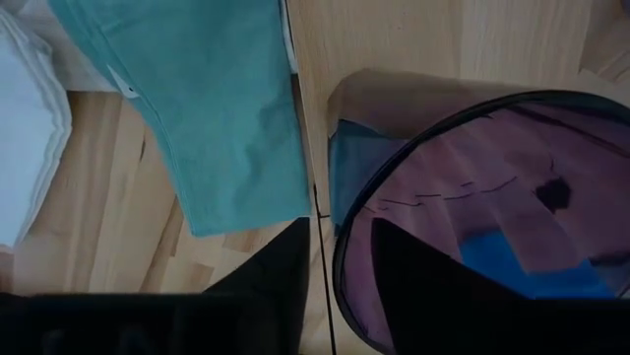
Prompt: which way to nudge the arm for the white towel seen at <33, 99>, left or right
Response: left

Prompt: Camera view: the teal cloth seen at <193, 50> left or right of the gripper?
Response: left

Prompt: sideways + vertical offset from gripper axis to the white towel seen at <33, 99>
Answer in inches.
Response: 8.2 left, 1.3 up

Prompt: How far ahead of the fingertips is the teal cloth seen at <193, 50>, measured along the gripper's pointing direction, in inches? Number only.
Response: 4.9

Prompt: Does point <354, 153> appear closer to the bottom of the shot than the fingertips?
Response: no

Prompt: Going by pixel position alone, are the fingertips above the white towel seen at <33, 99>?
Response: no

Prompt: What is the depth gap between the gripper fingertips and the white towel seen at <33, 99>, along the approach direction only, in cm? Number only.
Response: 13.0

